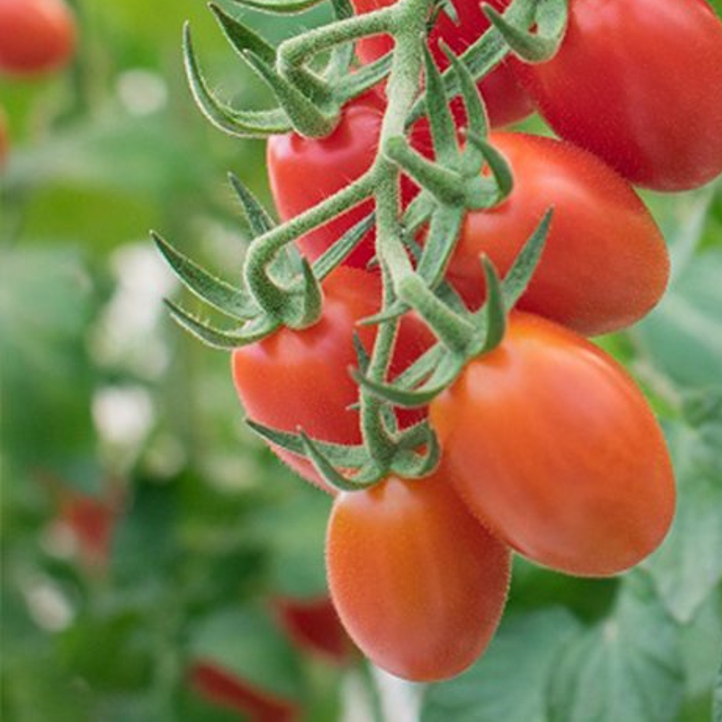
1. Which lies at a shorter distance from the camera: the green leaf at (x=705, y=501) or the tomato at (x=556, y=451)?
Pretty sure it's the tomato.
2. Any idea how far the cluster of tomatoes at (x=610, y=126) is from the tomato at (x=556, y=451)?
Around 5.7 centimeters, point to point.
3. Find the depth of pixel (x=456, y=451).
Maybe 40.4 centimeters.
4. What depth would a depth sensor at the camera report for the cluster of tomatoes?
43.7 centimeters.
